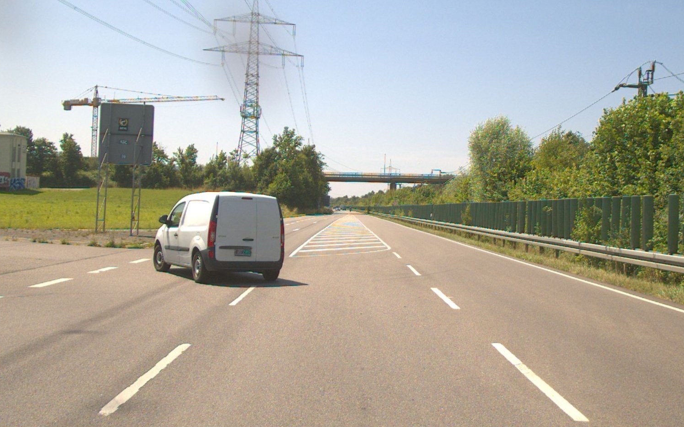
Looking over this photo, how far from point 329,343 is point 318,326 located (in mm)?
1130

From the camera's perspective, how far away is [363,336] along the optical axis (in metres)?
8.86

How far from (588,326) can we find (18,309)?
26.4ft

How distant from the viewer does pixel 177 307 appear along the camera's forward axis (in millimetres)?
11192

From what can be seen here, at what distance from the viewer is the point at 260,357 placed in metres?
7.57

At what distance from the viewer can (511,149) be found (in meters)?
46.7

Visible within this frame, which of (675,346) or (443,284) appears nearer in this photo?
(675,346)

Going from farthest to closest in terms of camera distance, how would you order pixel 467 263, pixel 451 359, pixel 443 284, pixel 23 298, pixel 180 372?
pixel 467 263
pixel 443 284
pixel 23 298
pixel 451 359
pixel 180 372

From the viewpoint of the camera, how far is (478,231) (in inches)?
1411

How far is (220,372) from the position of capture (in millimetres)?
7090

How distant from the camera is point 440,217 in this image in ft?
172

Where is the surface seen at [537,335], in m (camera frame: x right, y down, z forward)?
(2.40, 1.43, 8.96)

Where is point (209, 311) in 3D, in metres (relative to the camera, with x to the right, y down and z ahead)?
(-1.91, 1.36, 10.81)

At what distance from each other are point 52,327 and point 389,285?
7.01 m

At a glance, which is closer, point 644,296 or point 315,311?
point 315,311

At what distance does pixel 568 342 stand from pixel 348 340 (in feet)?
8.63

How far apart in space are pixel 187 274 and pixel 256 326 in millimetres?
7616

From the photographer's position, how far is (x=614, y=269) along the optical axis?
1801 cm

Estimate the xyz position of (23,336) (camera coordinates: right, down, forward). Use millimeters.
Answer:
(-3723, 1381, 8858)

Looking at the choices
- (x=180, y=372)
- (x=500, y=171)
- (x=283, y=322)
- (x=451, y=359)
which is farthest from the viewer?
(x=500, y=171)

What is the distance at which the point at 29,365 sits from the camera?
714cm

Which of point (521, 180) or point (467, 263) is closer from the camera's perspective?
point (467, 263)

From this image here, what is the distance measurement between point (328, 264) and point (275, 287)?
20.8ft
